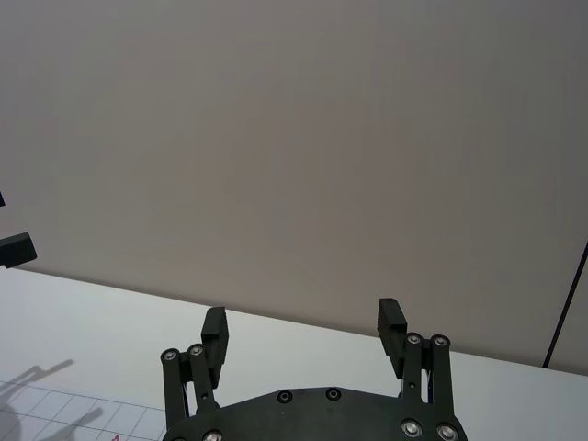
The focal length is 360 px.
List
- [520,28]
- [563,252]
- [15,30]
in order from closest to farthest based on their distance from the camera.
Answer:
1. [520,28]
2. [563,252]
3. [15,30]

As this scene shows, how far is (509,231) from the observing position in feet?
1.164

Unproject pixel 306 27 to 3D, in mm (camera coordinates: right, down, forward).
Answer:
(13, -176, 326)

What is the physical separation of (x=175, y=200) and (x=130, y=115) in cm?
11.0

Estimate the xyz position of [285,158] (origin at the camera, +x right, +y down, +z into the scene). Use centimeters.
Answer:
(-0.8, -6.6, 38.5)

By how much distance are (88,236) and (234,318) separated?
240 mm

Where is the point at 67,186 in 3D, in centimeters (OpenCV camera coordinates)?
(-30.2, -4.6, 48.2)

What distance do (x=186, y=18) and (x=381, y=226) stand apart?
287mm

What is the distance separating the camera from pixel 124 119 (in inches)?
16.41

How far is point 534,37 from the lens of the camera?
28.6cm

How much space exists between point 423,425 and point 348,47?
314 mm

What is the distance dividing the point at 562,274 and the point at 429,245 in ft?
0.427

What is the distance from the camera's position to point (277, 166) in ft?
1.286

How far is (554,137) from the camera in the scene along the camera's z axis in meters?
0.311

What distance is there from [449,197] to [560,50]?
14.6 cm

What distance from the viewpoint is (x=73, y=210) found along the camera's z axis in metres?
0.496

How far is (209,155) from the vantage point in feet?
1.337

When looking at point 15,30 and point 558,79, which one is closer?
point 558,79

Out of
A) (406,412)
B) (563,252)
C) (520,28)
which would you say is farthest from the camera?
(563,252)

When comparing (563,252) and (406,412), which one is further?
(563,252)

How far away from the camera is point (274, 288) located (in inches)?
18.19

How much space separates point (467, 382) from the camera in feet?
1.250

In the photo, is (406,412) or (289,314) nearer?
(406,412)
